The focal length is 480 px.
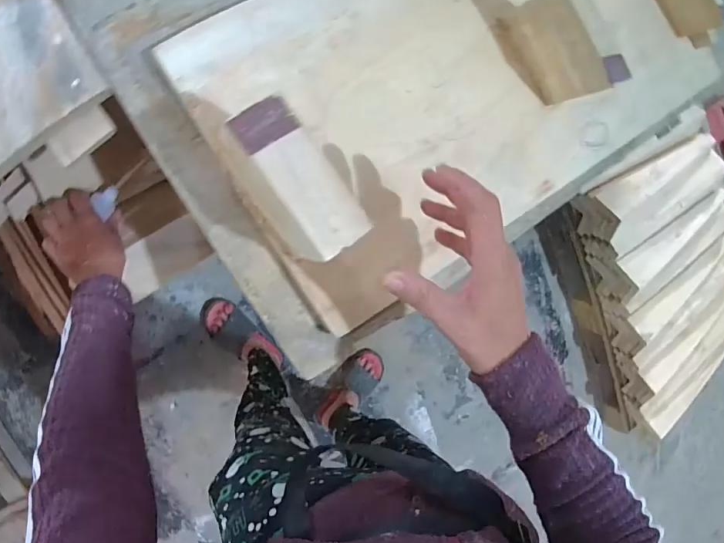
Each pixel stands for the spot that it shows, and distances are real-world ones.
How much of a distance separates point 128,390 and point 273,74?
0.287m

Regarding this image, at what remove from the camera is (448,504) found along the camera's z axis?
1.088 feet

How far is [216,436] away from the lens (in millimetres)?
1165

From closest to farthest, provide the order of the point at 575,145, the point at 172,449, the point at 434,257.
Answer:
the point at 434,257, the point at 575,145, the point at 172,449

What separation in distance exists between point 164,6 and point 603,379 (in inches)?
65.60

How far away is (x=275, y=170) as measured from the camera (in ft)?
0.909

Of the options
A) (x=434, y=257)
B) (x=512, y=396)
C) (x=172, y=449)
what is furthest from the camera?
(x=172, y=449)

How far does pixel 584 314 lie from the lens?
1.475 metres

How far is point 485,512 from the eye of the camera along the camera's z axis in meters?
0.326

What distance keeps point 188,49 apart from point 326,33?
0.117 m

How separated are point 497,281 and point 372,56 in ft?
0.758

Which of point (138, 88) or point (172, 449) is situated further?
point (172, 449)

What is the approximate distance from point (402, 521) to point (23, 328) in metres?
1.108

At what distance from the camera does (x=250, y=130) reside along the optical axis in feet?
0.879

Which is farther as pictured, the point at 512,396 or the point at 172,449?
the point at 172,449

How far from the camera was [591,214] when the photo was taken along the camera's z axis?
1.208 m

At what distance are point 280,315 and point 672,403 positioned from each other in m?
1.551

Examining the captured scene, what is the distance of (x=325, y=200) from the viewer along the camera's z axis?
0.290 meters

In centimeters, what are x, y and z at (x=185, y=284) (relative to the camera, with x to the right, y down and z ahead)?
(-44.3, 2.6, 114.3)

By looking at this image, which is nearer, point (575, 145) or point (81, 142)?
point (81, 142)

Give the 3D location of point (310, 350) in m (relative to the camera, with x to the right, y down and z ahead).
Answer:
(-0.046, 0.071, 0.420)

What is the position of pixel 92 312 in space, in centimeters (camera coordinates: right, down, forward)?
(-23.6, 3.0, 36.9)

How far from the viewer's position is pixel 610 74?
0.368 m
